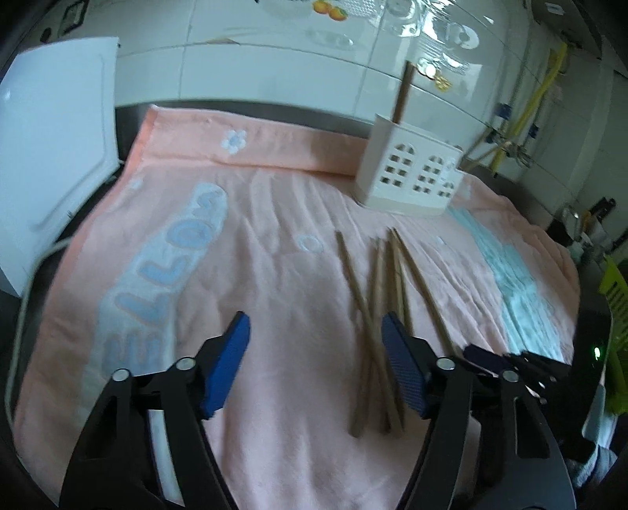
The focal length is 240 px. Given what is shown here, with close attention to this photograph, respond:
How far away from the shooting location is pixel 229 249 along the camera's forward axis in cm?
24.3

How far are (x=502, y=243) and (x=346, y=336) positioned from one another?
0.486 m

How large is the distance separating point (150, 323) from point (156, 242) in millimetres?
104

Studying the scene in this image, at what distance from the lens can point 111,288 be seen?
6.50 inches

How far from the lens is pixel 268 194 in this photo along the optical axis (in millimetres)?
338

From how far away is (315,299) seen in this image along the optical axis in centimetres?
21.9

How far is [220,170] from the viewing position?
1.201 ft

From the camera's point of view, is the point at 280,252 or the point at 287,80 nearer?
the point at 280,252

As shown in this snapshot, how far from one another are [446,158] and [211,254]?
1.207 ft

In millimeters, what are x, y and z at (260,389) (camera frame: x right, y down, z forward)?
(-39, 96, 148)

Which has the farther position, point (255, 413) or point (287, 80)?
point (287, 80)

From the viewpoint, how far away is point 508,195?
1.909 ft

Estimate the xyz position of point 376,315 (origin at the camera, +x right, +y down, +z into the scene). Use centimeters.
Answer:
(5.8, 5.9, 22.1)

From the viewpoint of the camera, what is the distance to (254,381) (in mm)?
151

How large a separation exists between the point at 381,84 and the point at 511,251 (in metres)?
0.458

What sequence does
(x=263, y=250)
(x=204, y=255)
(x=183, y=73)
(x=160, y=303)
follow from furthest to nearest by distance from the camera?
1. (x=183, y=73)
2. (x=263, y=250)
3. (x=204, y=255)
4. (x=160, y=303)

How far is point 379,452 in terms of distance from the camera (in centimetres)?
12.5

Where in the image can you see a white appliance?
(51, 137)
